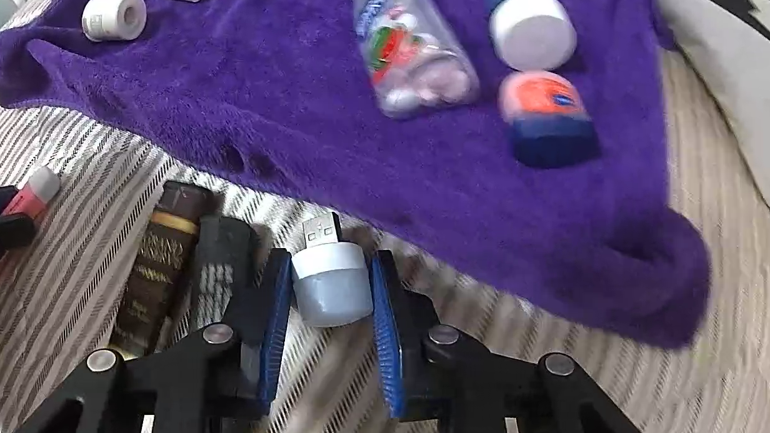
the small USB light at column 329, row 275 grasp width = 0.021 m
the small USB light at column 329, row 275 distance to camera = 0.103 m
